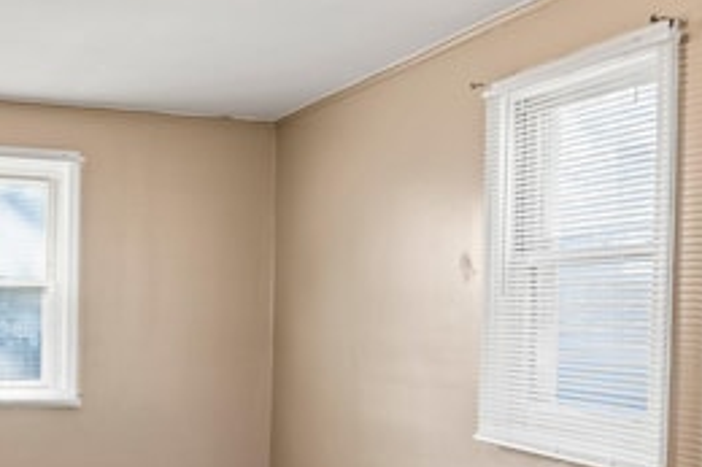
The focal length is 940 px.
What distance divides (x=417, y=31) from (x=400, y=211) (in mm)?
777

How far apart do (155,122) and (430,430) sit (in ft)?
7.25

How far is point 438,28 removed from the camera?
12.4 feet

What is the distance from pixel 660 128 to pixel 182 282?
2.70 meters

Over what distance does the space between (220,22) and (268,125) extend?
1736 mm

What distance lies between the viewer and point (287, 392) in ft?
16.5

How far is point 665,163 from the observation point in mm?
2977

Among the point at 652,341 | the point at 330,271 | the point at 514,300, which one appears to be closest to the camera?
the point at 652,341

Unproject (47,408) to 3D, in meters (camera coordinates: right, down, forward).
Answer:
(-1.53, 0.88, 4.55)

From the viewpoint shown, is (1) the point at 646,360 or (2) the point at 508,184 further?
(2) the point at 508,184

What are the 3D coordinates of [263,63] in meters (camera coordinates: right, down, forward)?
(-0.39, -0.72, 4.12)

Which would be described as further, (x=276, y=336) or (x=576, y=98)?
(x=276, y=336)

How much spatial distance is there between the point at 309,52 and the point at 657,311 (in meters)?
1.78

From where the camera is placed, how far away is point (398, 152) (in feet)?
13.9

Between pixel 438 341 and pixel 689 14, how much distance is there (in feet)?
4.97

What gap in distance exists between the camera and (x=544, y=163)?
348 centimetres

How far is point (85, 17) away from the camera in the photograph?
3.42 m

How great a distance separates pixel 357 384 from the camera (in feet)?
14.5

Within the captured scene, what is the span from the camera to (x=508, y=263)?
11.7 ft

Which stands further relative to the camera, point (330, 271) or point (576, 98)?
point (330, 271)

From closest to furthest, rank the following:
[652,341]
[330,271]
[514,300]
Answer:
1. [652,341]
2. [514,300]
3. [330,271]

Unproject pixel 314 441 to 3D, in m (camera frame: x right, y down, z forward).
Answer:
(-0.19, 1.05, 4.74)

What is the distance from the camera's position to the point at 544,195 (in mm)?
3461
